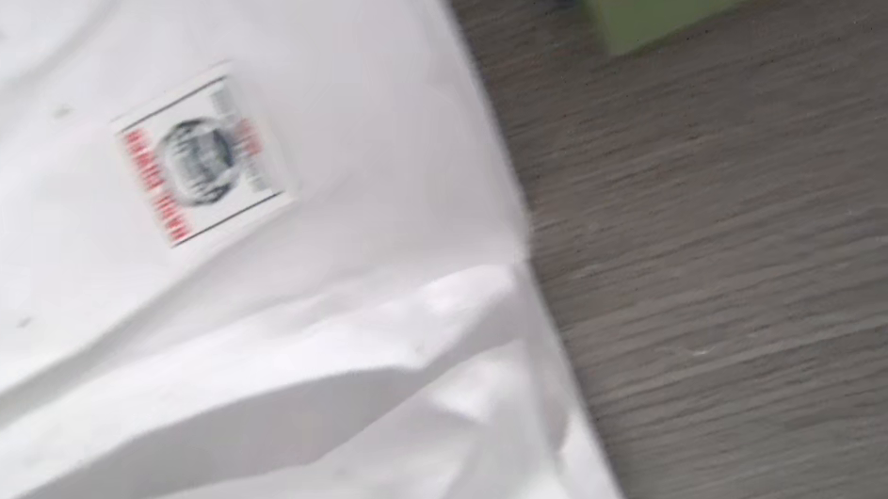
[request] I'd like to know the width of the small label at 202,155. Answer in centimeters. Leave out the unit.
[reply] 3.7
